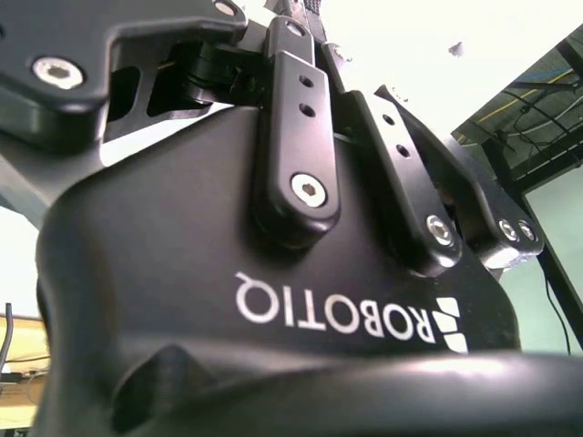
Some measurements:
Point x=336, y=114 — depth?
124 mm
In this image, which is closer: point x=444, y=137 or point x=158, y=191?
Point x=158, y=191
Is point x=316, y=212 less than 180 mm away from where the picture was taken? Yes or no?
Yes
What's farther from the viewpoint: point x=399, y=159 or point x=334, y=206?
Point x=399, y=159
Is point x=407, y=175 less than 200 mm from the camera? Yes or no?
Yes
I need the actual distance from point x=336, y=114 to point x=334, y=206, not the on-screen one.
60 mm
